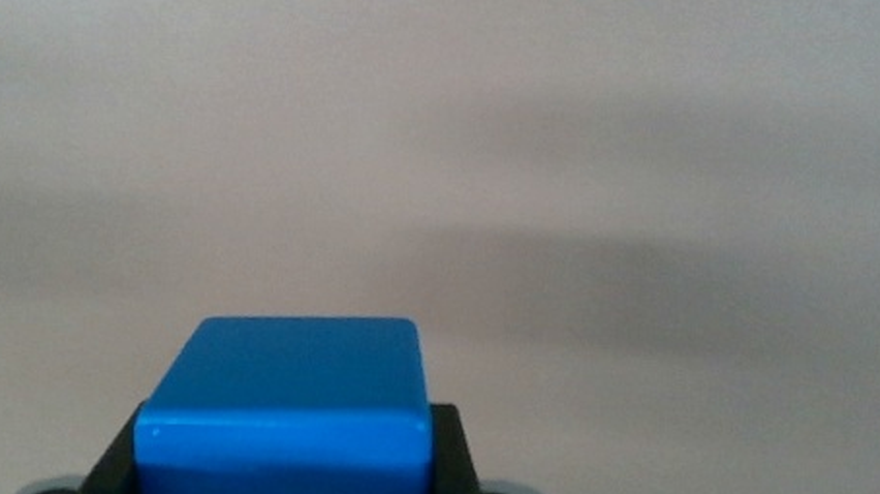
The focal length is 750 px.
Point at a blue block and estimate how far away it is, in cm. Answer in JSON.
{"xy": [283, 434], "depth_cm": 12.5}
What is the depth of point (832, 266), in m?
0.360
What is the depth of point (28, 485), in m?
0.435
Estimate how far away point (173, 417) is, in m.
0.127
